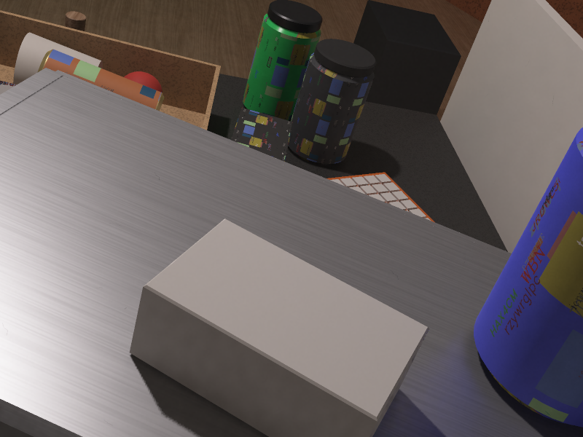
What's the range from the camera to the spot at pixel (17, 281)?
Answer:
Approx. 12.3 in
Depth of the box located at (274, 338) from the viewer?
Answer:
Approx. 10.7 in
What's the distance from my viewpoint to the spot at pixel (360, 213)?
Answer:
Approx. 16.4 in
